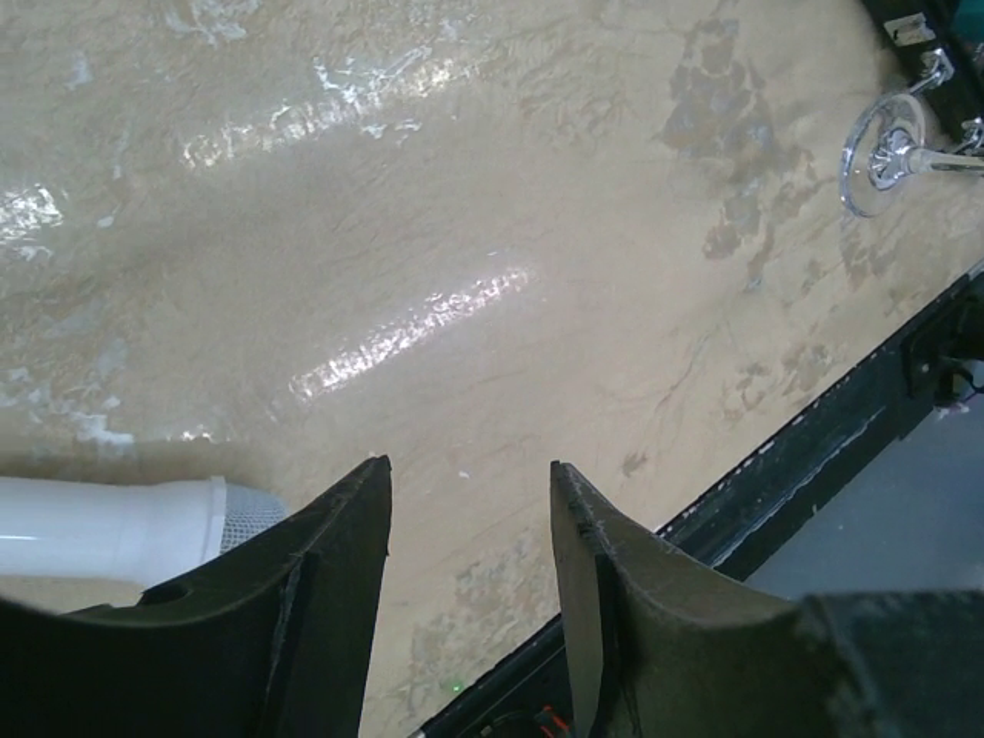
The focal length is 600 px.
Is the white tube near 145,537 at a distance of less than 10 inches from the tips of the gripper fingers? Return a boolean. true
